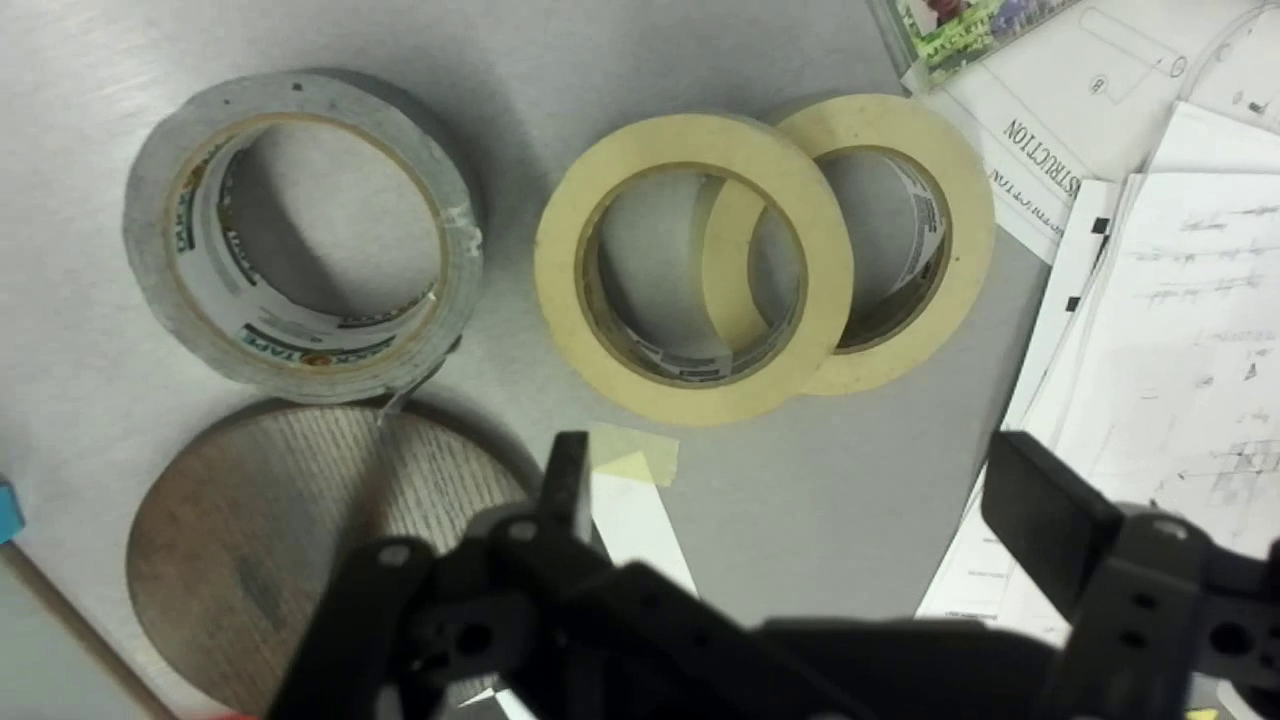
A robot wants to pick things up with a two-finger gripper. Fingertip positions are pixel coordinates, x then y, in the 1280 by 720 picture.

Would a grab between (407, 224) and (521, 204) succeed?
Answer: Yes

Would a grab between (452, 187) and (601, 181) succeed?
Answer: No

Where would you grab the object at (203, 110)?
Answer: [[390, 285], [466, 359]]

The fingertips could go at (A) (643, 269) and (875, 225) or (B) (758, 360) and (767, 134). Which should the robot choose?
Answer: A

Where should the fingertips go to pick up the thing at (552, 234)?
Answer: [[661, 281], [830, 157]]

